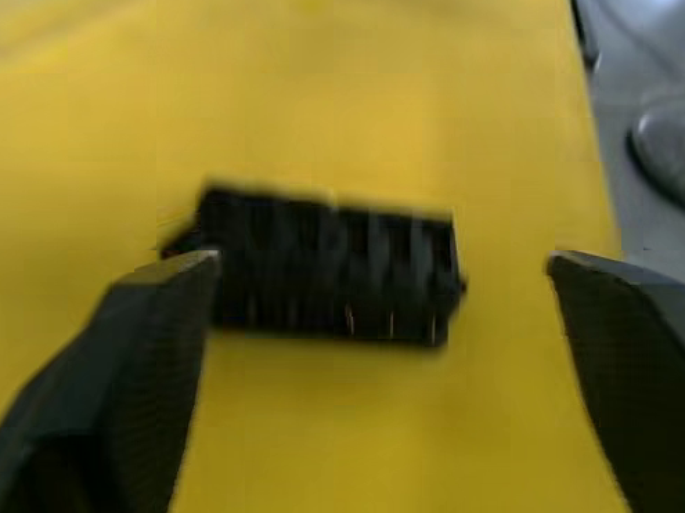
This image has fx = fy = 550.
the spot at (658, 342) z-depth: 2.8 in
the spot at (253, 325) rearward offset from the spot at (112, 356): 4.7 in
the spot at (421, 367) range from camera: 7.9 in
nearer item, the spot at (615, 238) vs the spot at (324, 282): the spot at (324, 282)
